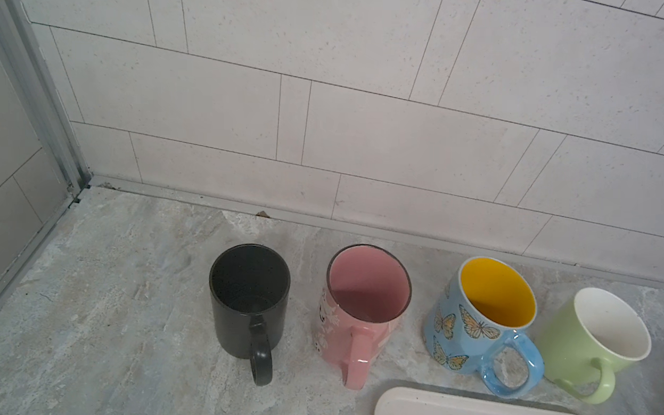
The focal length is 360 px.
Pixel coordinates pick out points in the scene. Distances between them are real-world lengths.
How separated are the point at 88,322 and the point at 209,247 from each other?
0.513ft

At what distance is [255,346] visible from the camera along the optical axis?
0.329 metres

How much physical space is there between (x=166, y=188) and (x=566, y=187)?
1.989 ft

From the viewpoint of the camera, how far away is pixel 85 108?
497mm

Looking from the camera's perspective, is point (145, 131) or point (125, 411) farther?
point (145, 131)

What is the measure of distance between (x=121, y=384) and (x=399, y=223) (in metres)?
0.426

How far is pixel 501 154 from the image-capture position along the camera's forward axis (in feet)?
1.615

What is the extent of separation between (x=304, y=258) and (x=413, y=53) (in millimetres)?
280

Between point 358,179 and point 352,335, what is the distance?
25.8cm

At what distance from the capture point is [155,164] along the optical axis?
551mm

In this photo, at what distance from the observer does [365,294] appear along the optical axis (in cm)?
40.7

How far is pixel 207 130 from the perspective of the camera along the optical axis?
50.5cm

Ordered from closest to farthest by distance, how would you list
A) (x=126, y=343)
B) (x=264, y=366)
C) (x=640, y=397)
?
1. (x=264, y=366)
2. (x=126, y=343)
3. (x=640, y=397)

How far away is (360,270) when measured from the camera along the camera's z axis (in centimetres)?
39.0

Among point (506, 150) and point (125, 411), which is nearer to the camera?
point (125, 411)

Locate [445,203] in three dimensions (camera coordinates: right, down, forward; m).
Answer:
(0.176, -0.004, 0.557)

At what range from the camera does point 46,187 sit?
0.518m

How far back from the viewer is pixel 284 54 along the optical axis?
430 millimetres

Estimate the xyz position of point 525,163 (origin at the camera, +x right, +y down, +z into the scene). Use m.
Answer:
(0.268, -0.054, 0.499)

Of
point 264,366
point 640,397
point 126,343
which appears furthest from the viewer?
point 640,397

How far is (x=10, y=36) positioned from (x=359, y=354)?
19.49 inches

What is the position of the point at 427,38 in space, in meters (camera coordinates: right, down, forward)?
(0.105, -0.173, 0.406)

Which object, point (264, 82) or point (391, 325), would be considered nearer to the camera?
point (391, 325)
